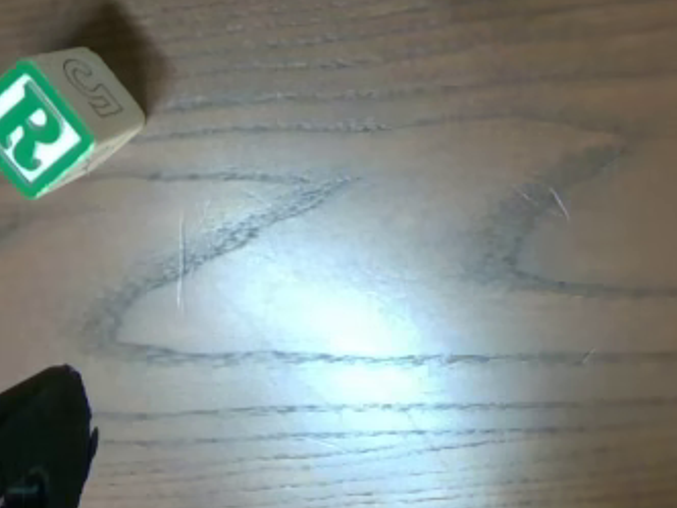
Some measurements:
What's the approach-axis offset to the cube seen at [56, 115] from the fingertips? around 9.4 cm
how far left right up down to get on the cube seen at [56, 115] left by 9.3 cm, up by 1.2 cm
